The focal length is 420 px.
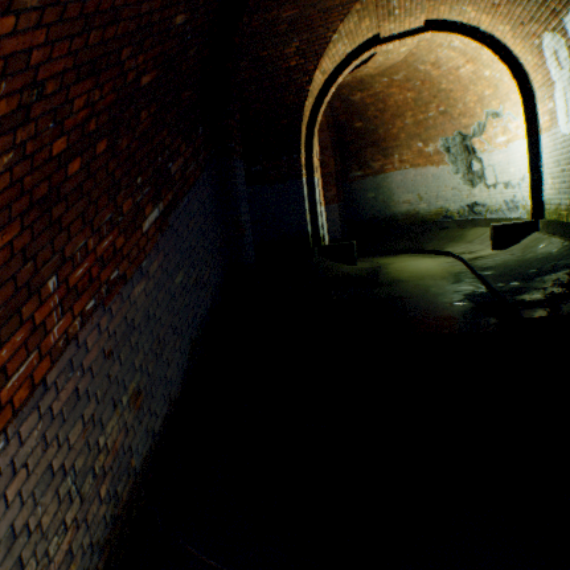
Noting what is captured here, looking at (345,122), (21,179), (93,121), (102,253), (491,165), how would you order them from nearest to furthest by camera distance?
1. (21,179)
2. (93,121)
3. (102,253)
4. (491,165)
5. (345,122)

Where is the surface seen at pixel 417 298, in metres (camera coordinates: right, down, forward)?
(1.97, 0.21, 6.64)

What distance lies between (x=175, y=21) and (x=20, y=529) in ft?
12.2

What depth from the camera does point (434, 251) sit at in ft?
36.8

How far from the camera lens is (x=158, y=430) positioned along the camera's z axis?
3411 millimetres

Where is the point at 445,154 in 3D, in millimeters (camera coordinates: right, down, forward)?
(4363, -3610, 12322)

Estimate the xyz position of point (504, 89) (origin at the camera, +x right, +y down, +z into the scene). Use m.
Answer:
(4.60, -4.14, 9.59)

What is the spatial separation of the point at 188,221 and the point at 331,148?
10.1 m

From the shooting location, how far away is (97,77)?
2543 millimetres

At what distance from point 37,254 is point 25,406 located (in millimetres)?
850

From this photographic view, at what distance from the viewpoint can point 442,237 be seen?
1230cm

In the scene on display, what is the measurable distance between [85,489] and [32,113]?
225cm

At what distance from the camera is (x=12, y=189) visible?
6.73ft

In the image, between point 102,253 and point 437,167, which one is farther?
point 437,167

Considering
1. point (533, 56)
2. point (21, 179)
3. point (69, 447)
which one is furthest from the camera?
point (533, 56)

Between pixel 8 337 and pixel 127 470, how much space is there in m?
1.44

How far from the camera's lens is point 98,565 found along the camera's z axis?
103 inches

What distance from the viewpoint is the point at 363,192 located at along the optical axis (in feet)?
46.2

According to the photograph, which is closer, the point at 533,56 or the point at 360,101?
the point at 533,56

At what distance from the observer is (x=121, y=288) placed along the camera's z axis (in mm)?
3080

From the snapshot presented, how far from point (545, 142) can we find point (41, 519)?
944cm

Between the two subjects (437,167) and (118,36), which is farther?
(437,167)

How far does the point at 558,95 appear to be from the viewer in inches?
290
